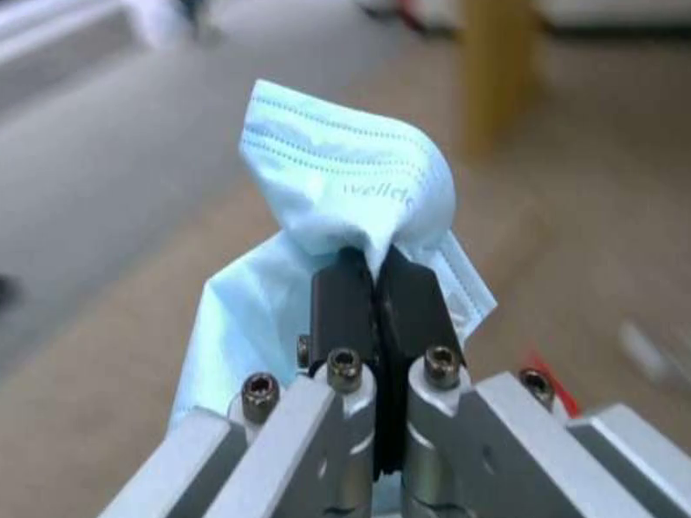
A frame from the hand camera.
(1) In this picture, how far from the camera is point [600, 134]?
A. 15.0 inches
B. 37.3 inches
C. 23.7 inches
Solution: B. 37.3 inches
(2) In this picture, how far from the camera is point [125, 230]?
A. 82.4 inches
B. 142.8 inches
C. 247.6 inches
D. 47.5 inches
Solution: D. 47.5 inches
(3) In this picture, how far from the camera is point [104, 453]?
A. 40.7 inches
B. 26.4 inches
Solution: B. 26.4 inches
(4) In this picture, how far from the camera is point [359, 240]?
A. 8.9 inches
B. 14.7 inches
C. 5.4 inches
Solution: C. 5.4 inches
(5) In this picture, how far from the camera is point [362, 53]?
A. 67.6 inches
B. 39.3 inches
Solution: A. 67.6 inches
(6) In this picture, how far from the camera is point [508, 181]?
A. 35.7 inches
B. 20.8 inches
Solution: A. 35.7 inches
